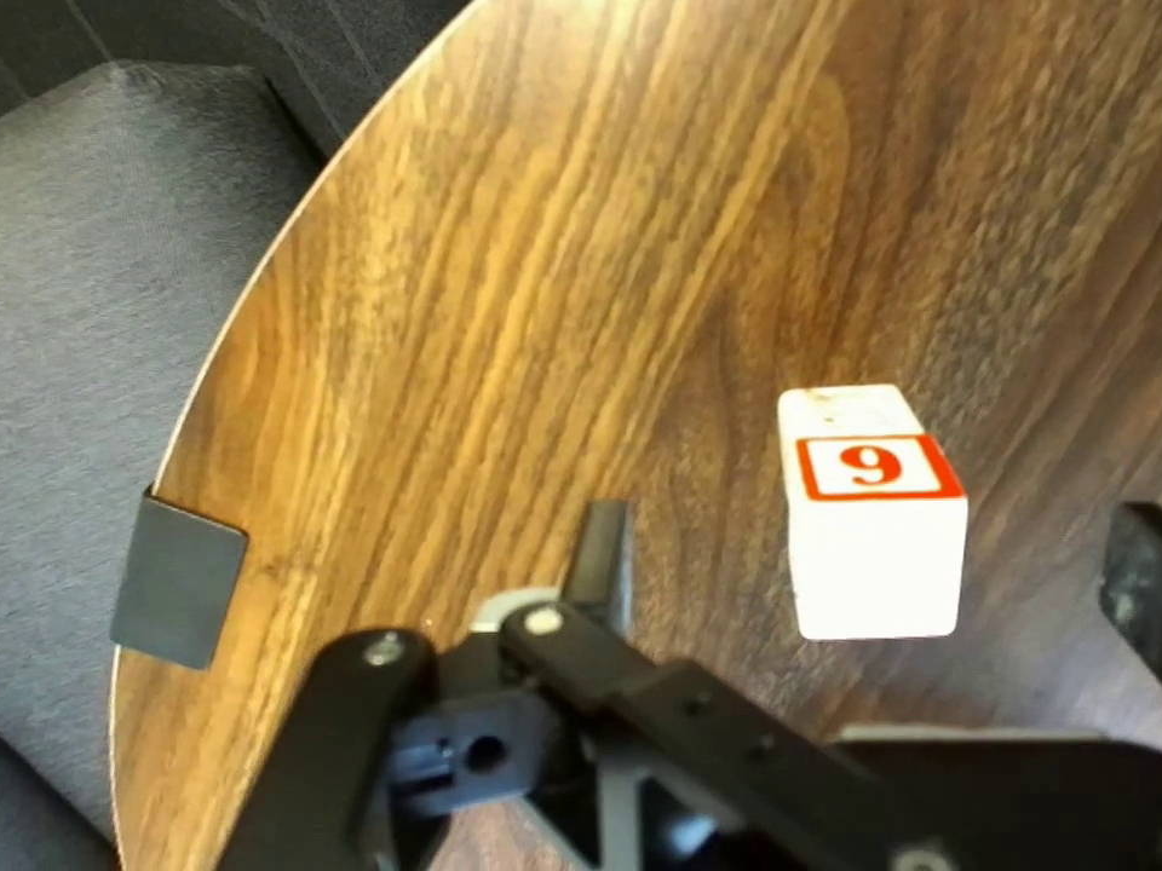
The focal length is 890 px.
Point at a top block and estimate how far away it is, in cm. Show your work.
Pixel: (876, 567)
Edge pixels: (787, 517), (967, 506)
Size in the image = sqrt((967 - 787)**2 + (517 - 506)**2) = 180 px
True size ~ 3.3 cm
Depth = focal length * true size / size in the image = 890 * 3.3 / 180 = 16.3 cm
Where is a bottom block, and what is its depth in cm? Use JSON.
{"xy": [845, 409], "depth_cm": 20.1}
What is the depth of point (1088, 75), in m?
0.19
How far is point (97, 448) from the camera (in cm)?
90.6
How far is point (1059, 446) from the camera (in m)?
0.22
